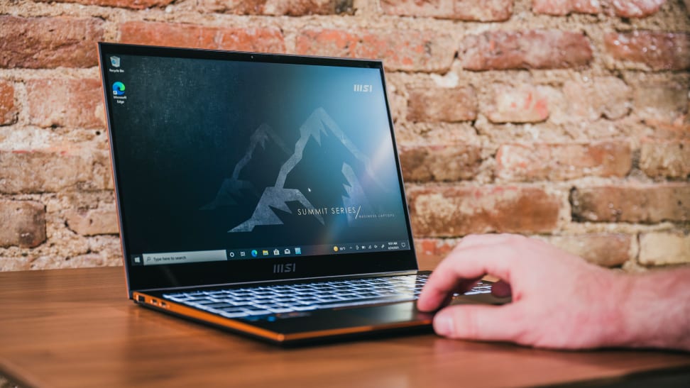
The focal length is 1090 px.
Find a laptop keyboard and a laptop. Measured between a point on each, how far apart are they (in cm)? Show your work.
Laptop keyboard: at (308, 295), depth ~ 85.5 cm
Laptop: at (260, 193), depth ~ 98.0 cm
Difference across the image ~ 9.3 cm
Depth difference = 98.0 - 85.5 = 12.5 cm
Distance = sqrt(difference across the image**2 + depth difference**2) = sqrt(9.3**2 + 12.5**2) = 15.6 cm
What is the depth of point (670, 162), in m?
1.316
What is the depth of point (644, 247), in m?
1.315
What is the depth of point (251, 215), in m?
0.969
